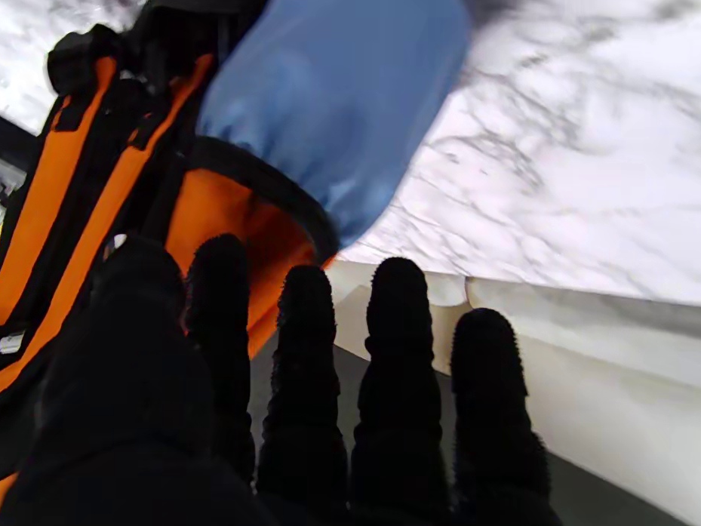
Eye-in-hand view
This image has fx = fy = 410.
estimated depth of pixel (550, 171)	281 millimeters
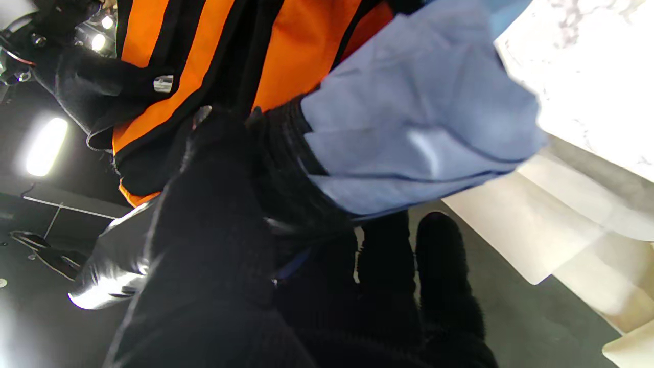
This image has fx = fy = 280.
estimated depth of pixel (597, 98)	248 millimeters
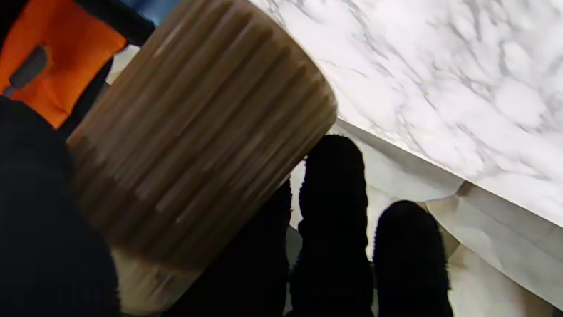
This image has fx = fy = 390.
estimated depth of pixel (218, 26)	88 millimeters
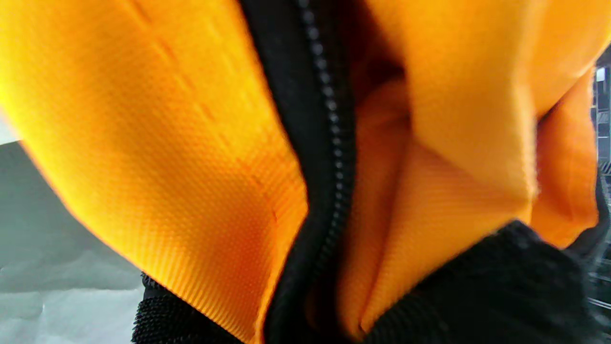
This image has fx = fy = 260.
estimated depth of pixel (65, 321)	431 millimeters
